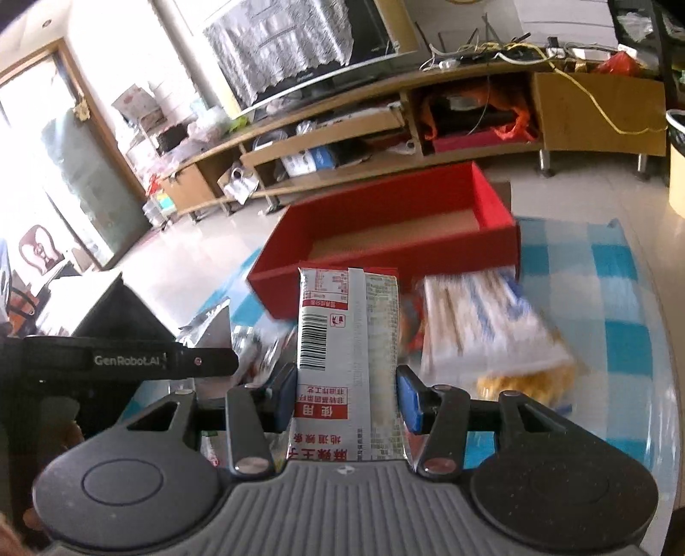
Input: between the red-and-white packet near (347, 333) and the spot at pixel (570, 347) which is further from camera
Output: spot at pixel (570, 347)
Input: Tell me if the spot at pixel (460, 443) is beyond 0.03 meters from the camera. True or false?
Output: true
